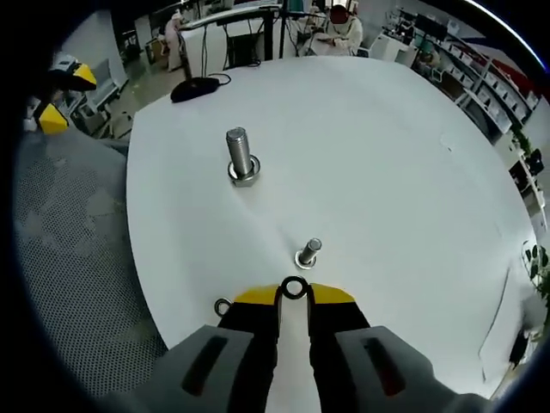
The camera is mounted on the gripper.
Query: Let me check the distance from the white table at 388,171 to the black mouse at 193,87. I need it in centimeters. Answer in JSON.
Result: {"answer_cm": 39.3}
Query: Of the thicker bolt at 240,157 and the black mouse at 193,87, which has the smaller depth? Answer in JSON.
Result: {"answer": "thicker bolt"}
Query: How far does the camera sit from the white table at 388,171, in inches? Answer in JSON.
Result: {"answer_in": 8.9}
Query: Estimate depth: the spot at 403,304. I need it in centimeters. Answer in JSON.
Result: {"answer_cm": 14.7}
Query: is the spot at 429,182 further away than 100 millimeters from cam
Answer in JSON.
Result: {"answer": true}
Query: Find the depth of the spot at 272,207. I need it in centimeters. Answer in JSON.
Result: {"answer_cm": 19.2}
